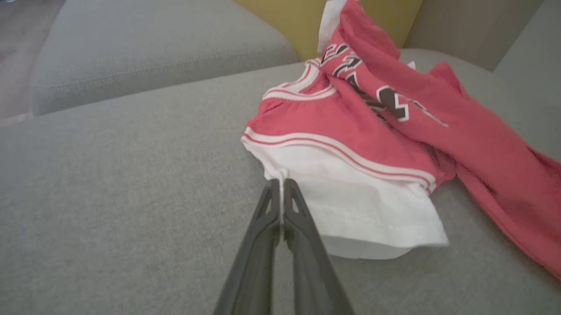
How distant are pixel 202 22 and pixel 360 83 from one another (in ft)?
1.476

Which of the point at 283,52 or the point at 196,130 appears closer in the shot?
the point at 196,130

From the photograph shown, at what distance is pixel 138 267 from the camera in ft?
0.402

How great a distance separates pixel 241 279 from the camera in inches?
2.24

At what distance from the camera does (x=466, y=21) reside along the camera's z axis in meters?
0.493

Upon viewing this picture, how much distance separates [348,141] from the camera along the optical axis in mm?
188

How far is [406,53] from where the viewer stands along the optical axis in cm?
45.3

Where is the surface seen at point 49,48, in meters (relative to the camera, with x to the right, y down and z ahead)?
(-0.456, -0.234, 0.391)

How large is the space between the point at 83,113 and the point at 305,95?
24.6 cm

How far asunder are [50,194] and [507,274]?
0.333 m

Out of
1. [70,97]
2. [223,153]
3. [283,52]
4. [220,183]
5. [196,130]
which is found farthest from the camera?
[283,52]

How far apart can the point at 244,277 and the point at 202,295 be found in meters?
0.079

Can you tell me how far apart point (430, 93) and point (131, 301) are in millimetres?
316

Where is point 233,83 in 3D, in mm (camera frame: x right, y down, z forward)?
(-61, -109, 279)

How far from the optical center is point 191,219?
143 millimetres

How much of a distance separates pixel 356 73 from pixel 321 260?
8.25 inches

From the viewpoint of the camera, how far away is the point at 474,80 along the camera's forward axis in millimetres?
354

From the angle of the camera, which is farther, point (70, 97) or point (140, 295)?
point (70, 97)

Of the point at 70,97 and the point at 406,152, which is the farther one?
the point at 70,97

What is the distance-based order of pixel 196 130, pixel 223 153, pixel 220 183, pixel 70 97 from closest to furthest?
1. pixel 220 183
2. pixel 223 153
3. pixel 196 130
4. pixel 70 97

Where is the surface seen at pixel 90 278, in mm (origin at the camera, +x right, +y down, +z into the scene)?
(-109, 64, 117)

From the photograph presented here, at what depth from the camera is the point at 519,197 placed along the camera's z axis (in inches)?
5.62

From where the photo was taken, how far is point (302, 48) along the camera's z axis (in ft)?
1.853
